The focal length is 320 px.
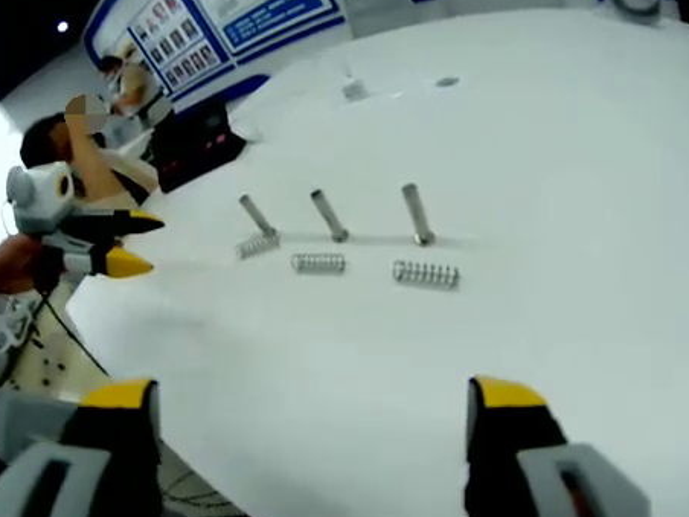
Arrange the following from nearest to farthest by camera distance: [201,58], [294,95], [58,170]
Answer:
[58,170] < [294,95] < [201,58]

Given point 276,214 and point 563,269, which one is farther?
point 276,214

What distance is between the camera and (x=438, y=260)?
251 millimetres

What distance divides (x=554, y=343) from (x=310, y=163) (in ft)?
1.242

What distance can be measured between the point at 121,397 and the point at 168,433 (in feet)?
0.669

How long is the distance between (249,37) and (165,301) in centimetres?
269.3

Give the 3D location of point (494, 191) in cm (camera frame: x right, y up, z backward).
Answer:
(14.1, 5.9, -27.0)

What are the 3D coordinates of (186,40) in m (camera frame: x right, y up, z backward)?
(-1.500, 2.111, -2.302)

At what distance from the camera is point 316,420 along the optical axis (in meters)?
0.201

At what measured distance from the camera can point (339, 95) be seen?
59.1 cm

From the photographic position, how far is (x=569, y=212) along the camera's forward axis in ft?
0.723

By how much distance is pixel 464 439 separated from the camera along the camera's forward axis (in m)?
0.158

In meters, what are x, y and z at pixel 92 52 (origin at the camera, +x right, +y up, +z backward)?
(-3.381, 2.757, -2.637)

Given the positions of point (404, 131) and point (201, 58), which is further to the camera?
point (201, 58)

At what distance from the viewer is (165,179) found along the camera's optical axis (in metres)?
0.627

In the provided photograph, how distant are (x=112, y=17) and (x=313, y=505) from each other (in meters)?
4.340

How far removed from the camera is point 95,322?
409 mm

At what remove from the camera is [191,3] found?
1931mm

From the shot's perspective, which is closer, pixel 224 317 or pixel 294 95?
pixel 224 317

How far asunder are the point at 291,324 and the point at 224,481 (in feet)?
0.475

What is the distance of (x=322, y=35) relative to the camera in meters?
1.998

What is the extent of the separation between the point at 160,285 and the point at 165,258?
6.3cm

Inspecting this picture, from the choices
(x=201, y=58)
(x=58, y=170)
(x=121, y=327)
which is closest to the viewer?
(x=58, y=170)
